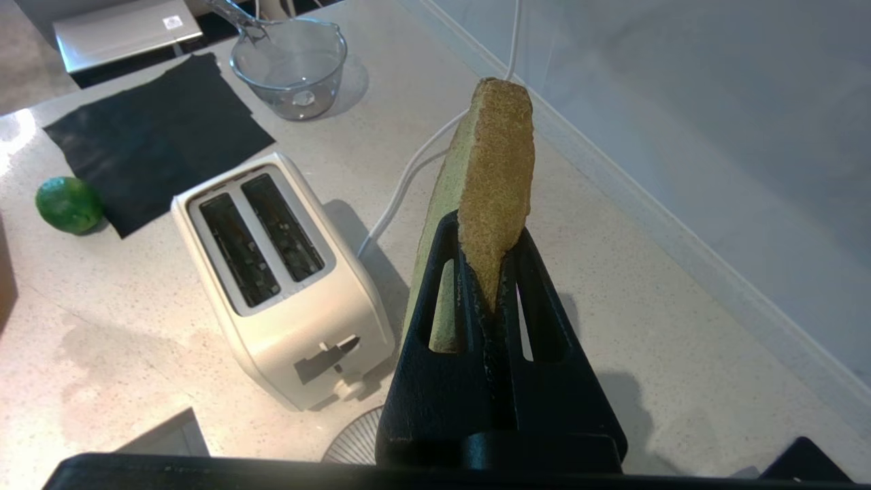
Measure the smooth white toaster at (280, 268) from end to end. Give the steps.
Real size ≈ 25.5 cm
Opposite edges: (235, 169), (338, 395)
Apparent size = √((338 − 235)² + (395 − 169)²) = 248 px
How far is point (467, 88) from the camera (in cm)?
75.4
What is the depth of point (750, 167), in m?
0.456
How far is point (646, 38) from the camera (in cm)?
48.3
